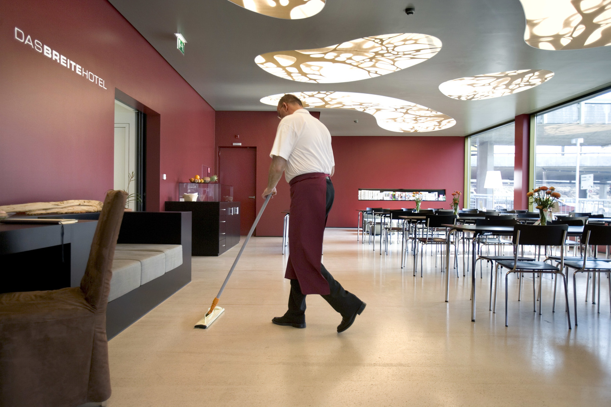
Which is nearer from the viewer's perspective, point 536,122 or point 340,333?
point 340,333

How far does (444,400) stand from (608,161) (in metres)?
7.09

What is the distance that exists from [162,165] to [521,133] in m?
8.07

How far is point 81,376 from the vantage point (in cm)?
133

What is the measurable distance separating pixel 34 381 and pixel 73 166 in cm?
264

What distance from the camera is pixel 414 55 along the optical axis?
17.3ft

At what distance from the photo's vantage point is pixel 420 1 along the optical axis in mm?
3754

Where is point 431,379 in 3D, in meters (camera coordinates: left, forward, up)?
(-0.60, 1.73, -0.84)

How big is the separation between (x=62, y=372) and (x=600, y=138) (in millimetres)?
8473

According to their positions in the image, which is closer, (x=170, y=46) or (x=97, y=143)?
(x=97, y=143)

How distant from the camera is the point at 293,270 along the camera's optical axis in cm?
236

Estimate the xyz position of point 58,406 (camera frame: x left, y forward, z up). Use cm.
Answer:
(87, 127, -72)

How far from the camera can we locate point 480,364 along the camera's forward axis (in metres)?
1.89

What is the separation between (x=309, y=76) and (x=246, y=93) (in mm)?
1539

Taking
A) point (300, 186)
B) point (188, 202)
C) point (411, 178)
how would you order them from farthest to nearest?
point (411, 178), point (188, 202), point (300, 186)

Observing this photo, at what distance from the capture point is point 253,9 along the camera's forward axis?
3.99m

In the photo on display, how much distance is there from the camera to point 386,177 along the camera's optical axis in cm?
1205

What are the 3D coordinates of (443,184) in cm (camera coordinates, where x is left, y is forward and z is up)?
(-462, 1207, 63)

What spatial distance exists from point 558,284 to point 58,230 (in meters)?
4.66

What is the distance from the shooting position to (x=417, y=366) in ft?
6.11

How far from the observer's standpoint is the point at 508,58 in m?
5.21

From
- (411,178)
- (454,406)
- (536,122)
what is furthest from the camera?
(411,178)

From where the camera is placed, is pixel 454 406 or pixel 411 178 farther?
pixel 411 178
